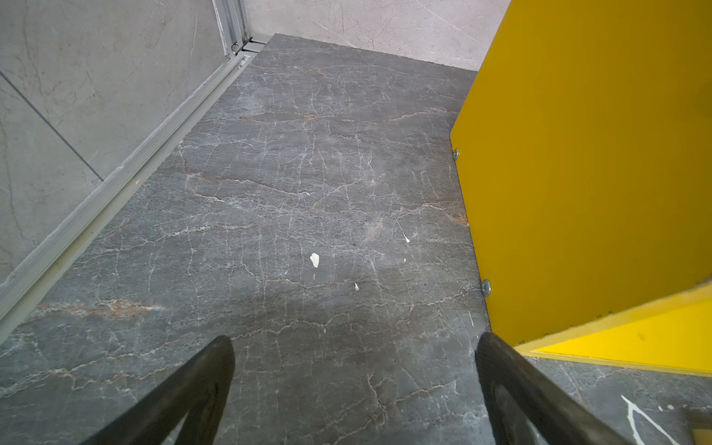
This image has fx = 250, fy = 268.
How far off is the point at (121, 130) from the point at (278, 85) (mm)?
171 mm
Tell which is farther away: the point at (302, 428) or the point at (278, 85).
The more distant is the point at (278, 85).
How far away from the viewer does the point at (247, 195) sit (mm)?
The camera is 202 mm from the point at (247, 195).
